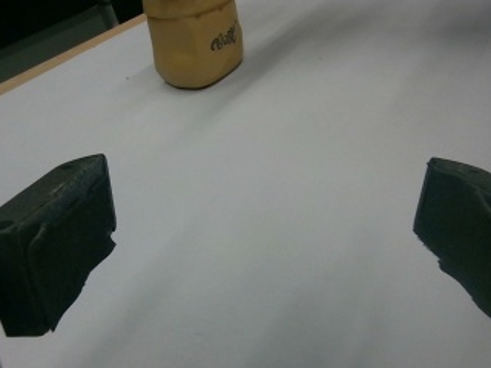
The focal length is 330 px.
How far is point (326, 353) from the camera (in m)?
0.13
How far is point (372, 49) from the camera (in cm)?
29.8
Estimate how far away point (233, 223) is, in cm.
18.0
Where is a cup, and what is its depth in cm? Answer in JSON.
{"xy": [194, 39], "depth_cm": 26.3}
